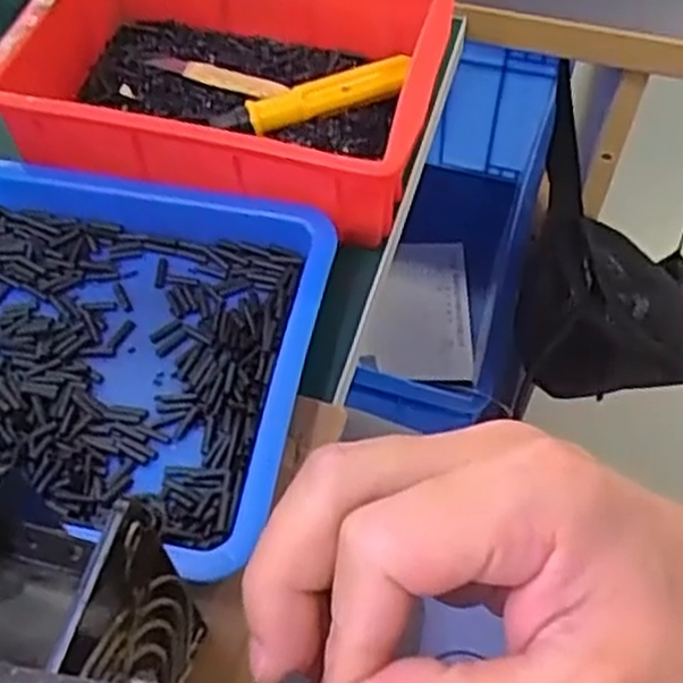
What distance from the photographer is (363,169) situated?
14.07 inches

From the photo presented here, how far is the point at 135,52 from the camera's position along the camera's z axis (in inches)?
18.26

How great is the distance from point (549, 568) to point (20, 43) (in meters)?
0.33

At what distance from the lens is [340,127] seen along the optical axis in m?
0.43

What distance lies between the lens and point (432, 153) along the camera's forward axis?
1303 mm

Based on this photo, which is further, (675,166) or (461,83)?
(461,83)

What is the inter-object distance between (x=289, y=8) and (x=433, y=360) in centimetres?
72.5

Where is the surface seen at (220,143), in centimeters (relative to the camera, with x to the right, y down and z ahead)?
(-5.1, -8.4, 36.7)

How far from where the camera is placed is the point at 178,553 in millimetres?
305

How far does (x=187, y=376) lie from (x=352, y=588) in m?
0.18

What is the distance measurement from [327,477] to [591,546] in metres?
0.06

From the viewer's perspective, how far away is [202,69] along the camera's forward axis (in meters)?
0.46

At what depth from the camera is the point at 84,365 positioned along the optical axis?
1.203 ft

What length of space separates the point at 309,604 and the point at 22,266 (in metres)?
0.25

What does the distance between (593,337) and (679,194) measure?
12.7 cm

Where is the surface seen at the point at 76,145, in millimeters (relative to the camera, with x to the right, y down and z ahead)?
(-121, -89, 396)

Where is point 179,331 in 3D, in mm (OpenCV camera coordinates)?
(-70, -4, 378)

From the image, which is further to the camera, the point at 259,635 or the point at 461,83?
the point at 461,83

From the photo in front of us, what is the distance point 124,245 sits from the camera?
0.40 m

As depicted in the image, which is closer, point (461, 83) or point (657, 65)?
point (657, 65)

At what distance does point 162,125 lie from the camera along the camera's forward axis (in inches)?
14.54

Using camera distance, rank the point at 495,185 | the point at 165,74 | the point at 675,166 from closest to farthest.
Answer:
the point at 165,74 < the point at 675,166 < the point at 495,185

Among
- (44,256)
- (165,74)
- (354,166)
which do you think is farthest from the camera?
(165,74)
